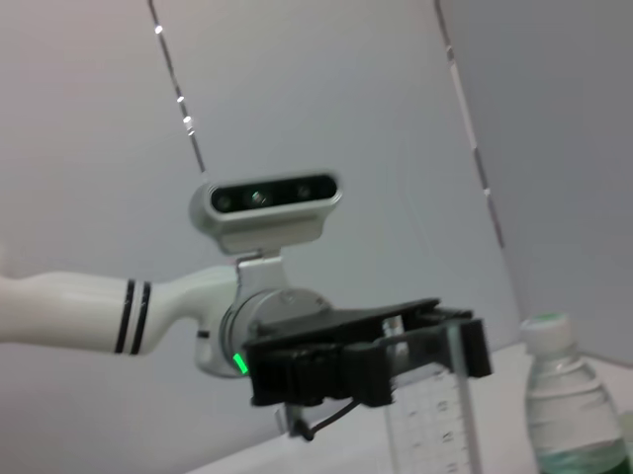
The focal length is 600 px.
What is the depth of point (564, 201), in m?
0.756
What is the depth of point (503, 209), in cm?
89.9
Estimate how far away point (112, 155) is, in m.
0.816
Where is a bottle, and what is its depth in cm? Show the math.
Position in the image: (564, 396)
Opposite edges: (526, 409), (606, 389)
Span in pixels = sqrt((606 - 526)**2 + (409 - 389)**2) = 82 px
Actual span ~ 5.4 cm
Depth = focal length * actual span / span in pixels = 600 * 5.4 / 82 = 39.5 cm
